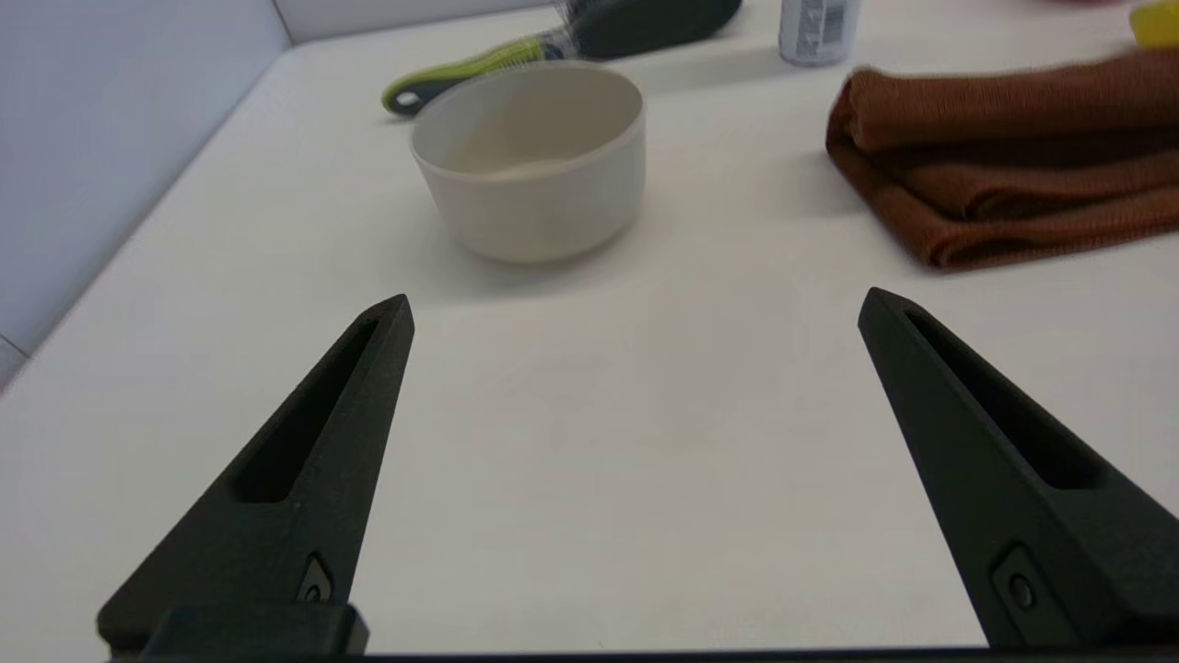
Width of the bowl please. About 10 cm across.
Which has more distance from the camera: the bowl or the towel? It would be the bowl.
